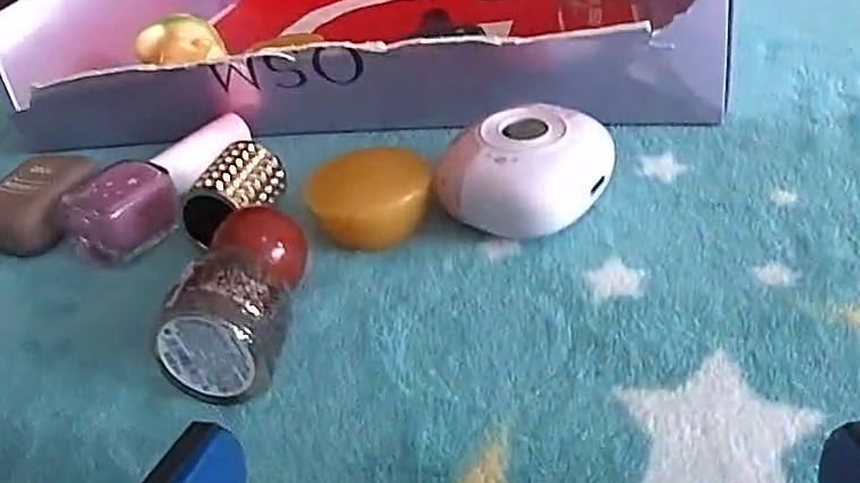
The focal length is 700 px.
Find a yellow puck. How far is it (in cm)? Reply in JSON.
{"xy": [371, 195], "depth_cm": 18.9}
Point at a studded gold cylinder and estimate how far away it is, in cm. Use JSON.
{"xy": [238, 178], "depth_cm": 19.1}
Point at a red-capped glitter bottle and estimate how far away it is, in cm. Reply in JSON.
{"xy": [232, 309], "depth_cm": 13.9}
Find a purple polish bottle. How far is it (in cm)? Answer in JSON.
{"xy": [124, 210], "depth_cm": 19.0}
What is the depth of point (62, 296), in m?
0.182
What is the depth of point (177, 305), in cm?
13.8
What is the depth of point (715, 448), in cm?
13.2
